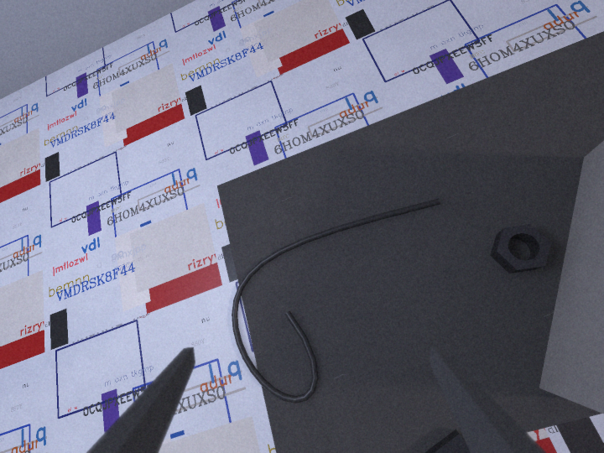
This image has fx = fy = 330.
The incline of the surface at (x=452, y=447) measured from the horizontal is 0 deg.
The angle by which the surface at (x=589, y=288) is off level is 90 deg.
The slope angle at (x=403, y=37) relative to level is 0 deg.
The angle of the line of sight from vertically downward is 22 deg.
